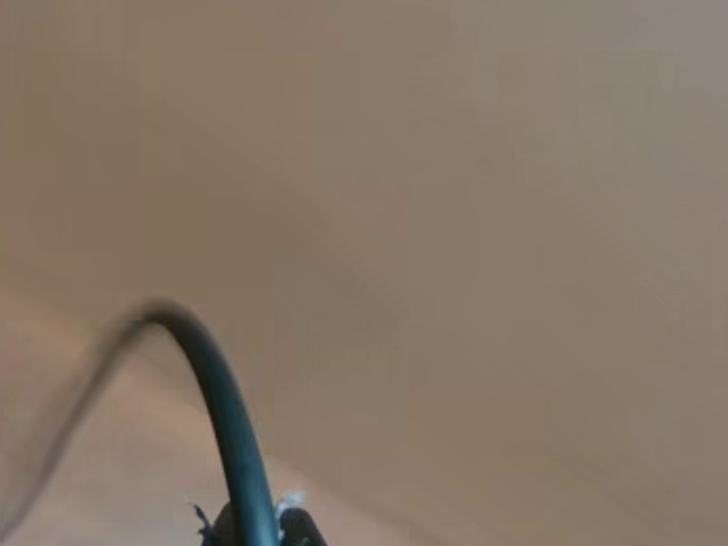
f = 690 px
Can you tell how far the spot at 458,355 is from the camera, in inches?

21.2 inches

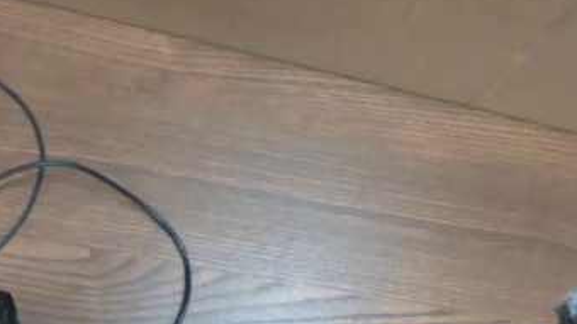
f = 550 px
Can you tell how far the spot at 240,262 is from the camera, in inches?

21.8 inches

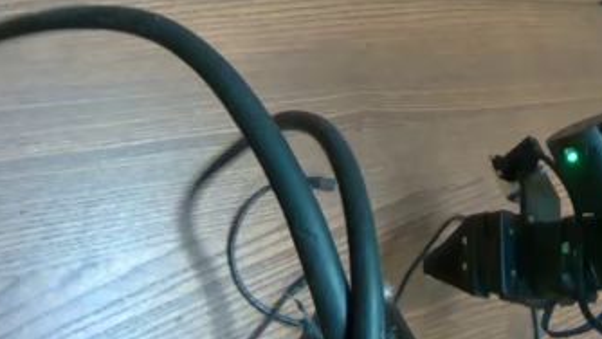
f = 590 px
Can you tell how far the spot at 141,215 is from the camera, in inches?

20.4 inches

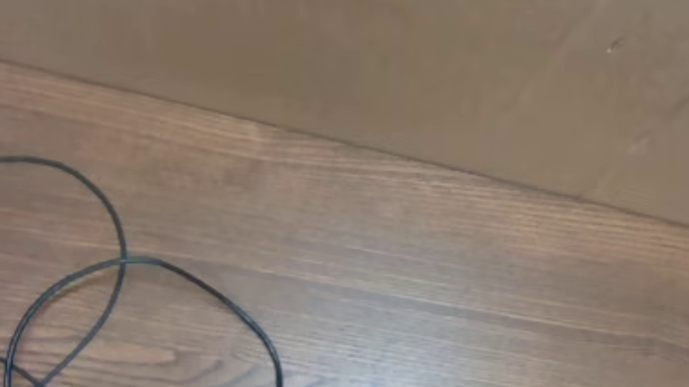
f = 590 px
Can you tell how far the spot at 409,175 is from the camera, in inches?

25.8 inches

